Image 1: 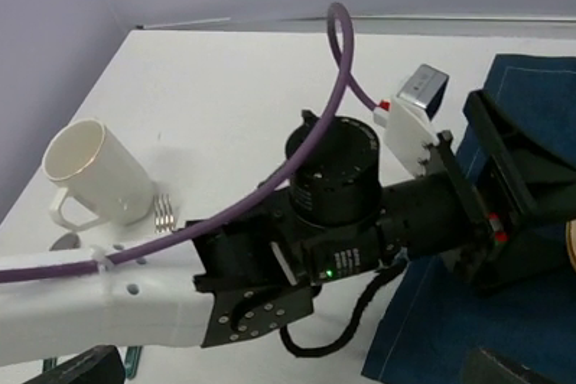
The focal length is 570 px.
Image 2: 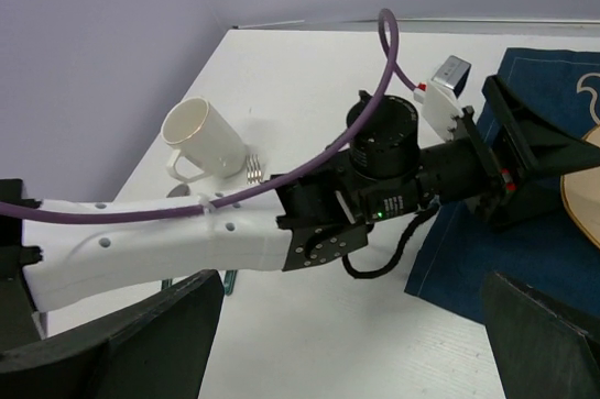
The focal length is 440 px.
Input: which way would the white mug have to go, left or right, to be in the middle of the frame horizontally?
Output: right
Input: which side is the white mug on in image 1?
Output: left
